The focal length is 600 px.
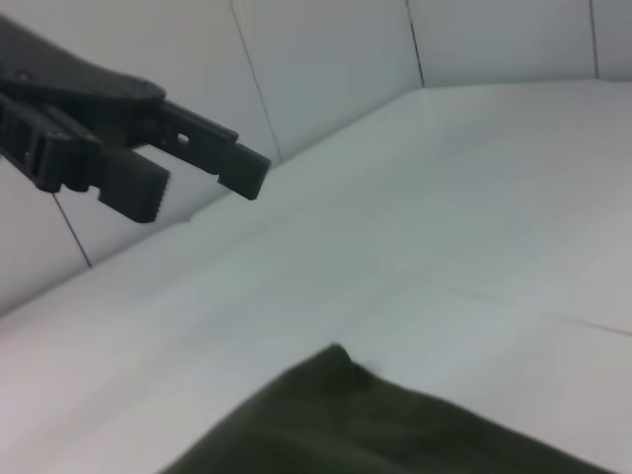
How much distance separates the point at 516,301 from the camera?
0.52m

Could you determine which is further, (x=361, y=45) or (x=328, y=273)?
(x=361, y=45)

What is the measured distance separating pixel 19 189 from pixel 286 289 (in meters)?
0.43

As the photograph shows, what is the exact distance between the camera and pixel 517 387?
42.4 cm

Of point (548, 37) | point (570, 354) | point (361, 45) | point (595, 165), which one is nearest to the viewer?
point (570, 354)

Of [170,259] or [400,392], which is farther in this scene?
[170,259]

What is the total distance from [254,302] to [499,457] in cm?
34.0

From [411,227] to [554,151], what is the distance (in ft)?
0.76

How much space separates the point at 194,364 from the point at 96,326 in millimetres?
202

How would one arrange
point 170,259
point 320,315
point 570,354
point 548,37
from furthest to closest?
1. point 548,37
2. point 170,259
3. point 320,315
4. point 570,354

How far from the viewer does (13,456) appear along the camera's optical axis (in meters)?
0.53

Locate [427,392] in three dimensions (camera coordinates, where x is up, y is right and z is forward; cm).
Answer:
(-11.4, 7.9, 44.7)

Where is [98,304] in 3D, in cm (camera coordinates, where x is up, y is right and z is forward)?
(-8.3, -28.5, 77.0)

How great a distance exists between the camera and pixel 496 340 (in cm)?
47.7

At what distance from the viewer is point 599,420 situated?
0.38m

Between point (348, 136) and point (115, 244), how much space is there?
0.46m

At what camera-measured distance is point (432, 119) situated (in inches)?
41.46

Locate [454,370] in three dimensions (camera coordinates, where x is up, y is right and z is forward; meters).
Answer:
(-0.101, 0.102, 0.460)

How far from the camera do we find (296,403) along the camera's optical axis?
0.47 m

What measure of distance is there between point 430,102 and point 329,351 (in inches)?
29.98

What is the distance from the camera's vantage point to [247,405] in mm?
485

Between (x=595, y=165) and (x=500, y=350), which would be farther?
(x=595, y=165)

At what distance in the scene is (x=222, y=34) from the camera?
97.6 centimetres
